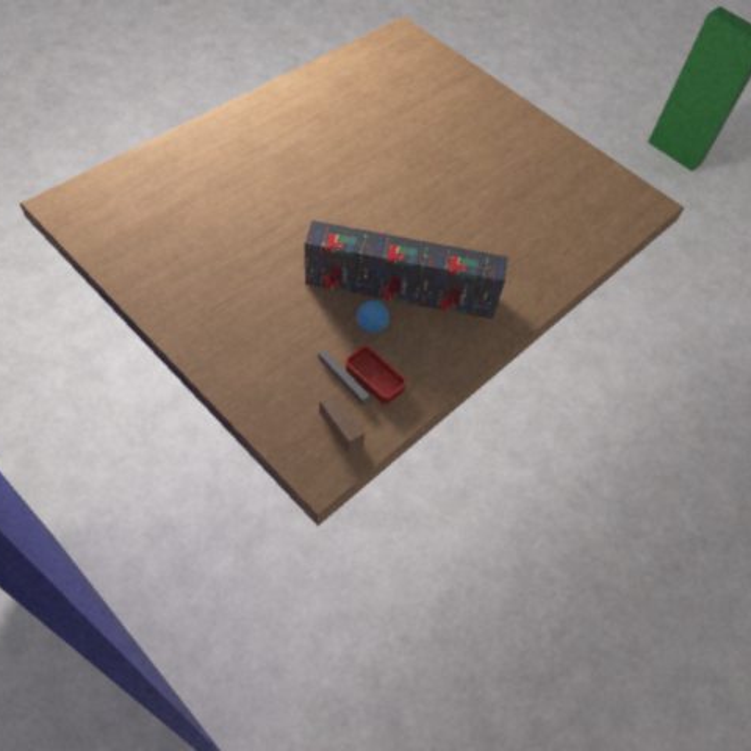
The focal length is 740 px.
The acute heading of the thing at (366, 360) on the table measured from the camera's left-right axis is 46°.
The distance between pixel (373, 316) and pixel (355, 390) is 9.6 cm.
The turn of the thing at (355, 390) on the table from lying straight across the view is 50°.
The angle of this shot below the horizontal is 57°.
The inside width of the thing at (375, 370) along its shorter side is 3.3 cm.
